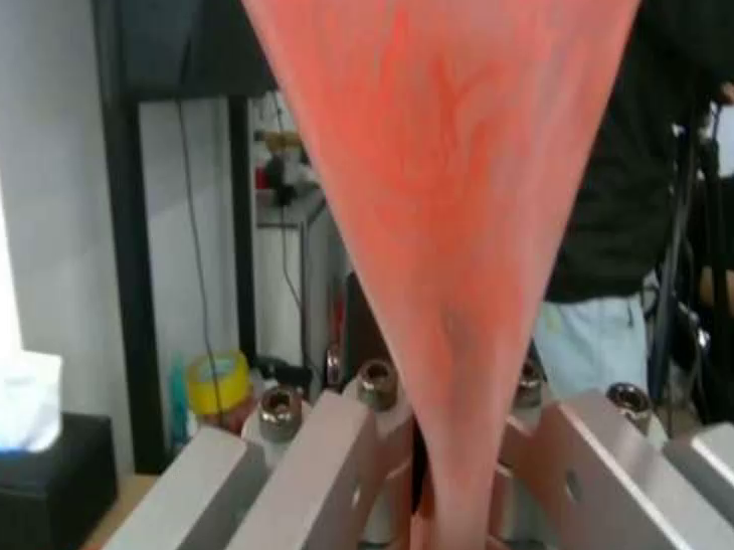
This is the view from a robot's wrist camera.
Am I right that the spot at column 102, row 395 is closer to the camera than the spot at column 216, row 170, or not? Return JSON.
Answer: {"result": true}
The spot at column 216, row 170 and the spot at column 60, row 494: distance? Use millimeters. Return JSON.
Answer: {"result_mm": 734}
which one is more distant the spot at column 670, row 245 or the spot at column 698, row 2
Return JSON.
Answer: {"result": "spot at column 670, row 245"}
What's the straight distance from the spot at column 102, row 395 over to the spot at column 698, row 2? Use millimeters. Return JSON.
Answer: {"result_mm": 1097}
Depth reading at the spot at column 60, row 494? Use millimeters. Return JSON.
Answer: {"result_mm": 564}
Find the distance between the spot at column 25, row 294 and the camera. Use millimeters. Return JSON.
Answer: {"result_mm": 704}
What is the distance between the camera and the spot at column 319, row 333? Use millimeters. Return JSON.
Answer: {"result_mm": 2179}
